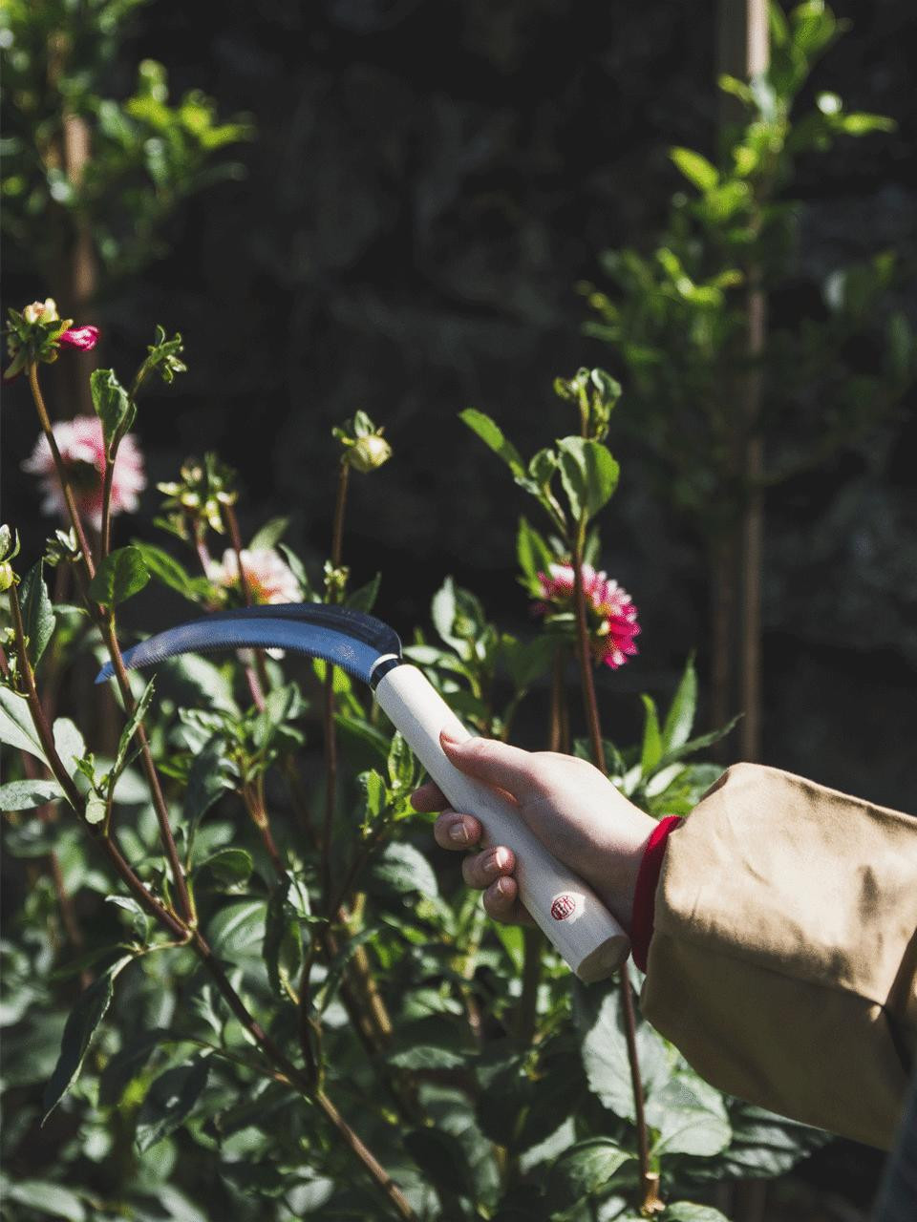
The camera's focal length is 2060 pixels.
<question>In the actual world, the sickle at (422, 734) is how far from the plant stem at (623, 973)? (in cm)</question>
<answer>Roughly 16.4 centimetres.</answer>
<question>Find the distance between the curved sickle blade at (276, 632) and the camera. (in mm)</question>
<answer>Close to 950 millimetres.</answer>
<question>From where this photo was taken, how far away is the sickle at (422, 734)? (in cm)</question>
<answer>Approximately 91.3 centimetres.</answer>
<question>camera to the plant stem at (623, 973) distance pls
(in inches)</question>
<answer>About 38.6 inches from the camera.</answer>
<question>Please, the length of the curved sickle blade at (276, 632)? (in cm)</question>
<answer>It's about 13.6 centimetres long.</answer>
